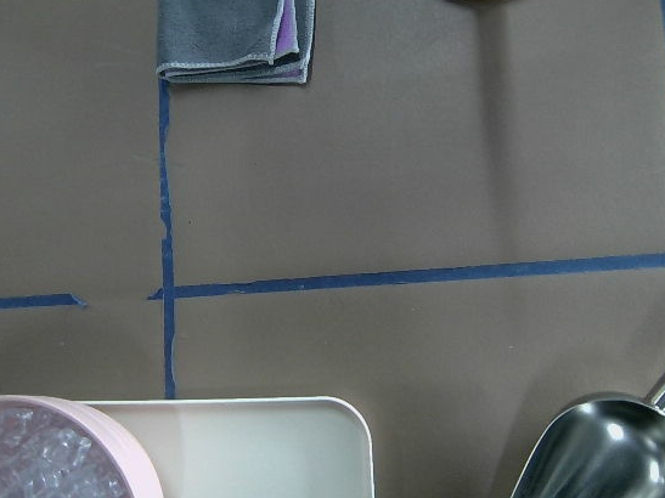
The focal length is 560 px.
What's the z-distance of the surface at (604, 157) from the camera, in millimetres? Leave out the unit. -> 416
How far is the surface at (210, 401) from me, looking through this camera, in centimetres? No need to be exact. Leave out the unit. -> 45
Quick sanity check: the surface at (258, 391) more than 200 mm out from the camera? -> yes
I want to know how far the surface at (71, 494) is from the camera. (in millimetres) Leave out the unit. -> 399
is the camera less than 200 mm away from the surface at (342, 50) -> no
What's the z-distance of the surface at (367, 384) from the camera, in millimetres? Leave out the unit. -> 434
